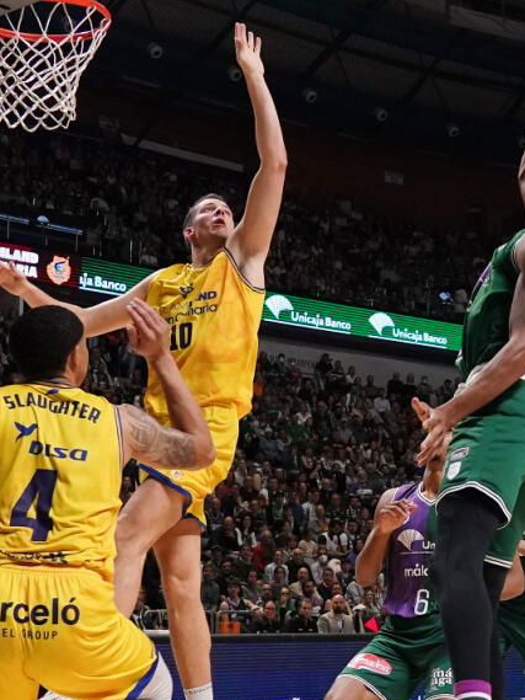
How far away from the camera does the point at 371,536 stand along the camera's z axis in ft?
22.0

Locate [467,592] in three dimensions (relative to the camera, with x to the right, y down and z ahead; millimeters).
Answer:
(673, 793, 4340)

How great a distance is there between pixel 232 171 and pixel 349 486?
10696 millimetres

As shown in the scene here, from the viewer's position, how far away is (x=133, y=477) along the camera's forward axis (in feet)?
64.3

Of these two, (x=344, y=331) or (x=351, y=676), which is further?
(x=344, y=331)

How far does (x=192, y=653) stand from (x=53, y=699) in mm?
997

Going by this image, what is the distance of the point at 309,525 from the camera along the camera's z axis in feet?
70.4

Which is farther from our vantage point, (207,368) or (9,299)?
(9,299)

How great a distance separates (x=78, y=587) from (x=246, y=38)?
2711mm

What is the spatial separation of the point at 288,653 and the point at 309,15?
17.1 metres

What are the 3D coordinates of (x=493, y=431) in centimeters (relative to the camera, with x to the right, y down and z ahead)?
(78, 28, 453)

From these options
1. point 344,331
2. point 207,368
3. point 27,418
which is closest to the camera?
point 27,418

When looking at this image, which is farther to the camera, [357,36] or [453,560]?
[357,36]

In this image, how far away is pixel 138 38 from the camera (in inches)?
1164

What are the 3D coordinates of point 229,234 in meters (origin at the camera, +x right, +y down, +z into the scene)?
(-0.15, -0.52, 6.05)

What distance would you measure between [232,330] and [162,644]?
915cm

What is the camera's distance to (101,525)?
3895 mm

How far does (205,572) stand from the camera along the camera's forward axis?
18108mm

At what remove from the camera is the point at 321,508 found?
22402 mm

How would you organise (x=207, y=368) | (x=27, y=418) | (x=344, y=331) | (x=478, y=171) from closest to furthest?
(x=27, y=418), (x=207, y=368), (x=344, y=331), (x=478, y=171)

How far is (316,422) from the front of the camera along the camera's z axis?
26748mm

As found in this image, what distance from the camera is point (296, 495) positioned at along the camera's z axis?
2272 cm

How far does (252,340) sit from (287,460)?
1866 cm
